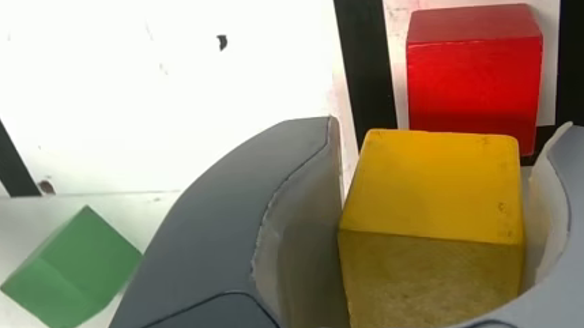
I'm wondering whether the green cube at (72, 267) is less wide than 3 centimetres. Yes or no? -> No
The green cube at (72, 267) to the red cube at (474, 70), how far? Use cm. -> Just about 20.3 centimetres.
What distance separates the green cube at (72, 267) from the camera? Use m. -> Approximately 0.249 metres.
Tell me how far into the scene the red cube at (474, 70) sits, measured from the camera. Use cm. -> Close to 15.9 centimetres.
